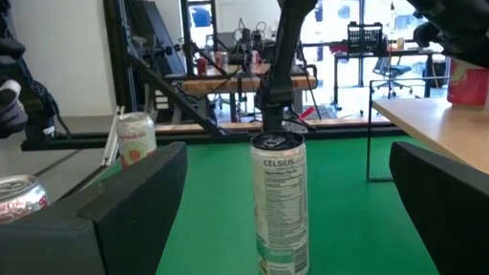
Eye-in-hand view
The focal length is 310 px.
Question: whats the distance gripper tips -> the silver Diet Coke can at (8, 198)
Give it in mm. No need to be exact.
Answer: 340 millimeters

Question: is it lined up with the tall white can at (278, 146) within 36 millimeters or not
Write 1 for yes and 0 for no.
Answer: 0

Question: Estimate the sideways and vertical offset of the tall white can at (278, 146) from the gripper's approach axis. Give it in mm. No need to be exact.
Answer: left by 1 millimeter; down by 74 millimeters

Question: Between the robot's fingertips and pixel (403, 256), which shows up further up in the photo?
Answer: the robot's fingertips

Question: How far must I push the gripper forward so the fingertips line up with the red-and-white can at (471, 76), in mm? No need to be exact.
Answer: 318 millimeters

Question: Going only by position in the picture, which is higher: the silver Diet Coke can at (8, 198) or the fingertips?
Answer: the fingertips

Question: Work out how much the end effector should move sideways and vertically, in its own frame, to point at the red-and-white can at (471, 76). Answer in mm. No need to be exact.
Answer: right by 272 millimeters; down by 56 millimeters

